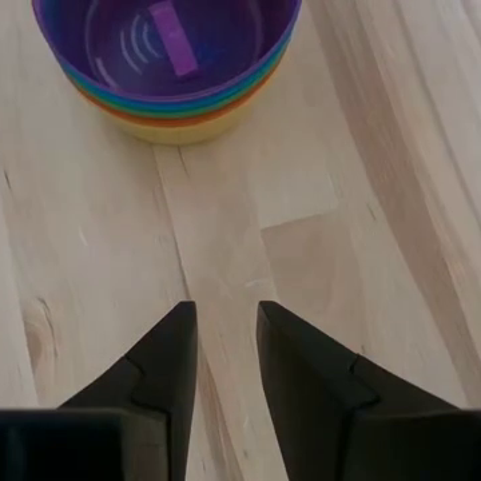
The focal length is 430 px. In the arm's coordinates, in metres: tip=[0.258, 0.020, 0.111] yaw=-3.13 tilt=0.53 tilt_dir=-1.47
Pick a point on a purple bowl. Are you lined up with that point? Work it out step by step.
Purple bowl: at (155, 52)
Spot straight below the gripper: (225, 315)
Offset right in the image ≈ -0.036 m
Offset up in the image ≈ 0.137 m
Image right, in the arm's axes = (cos(yaw), sin(yaw)) = (cos(-3.13), sin(-3.13)) = (-1.000, -0.012)
Image up, in the arm's axes = (-sin(yaw), cos(yaw)) = (0.012, -1.000)
Move = offset right × image right + offset up × image up = -0.036 × (-1.000, -0.012) + 0.137 × (0.012, -1.000) = (0.038, -0.137) m
New position = tip + move = (0.258, 0.020) + (0.038, -0.137) = (0.296, -0.117) m
Length of the move = √(0.038² + (-0.137)²) = 0.142 m
Lined up (within 0.02 m)? 0.142 ≥ 0.02, so no
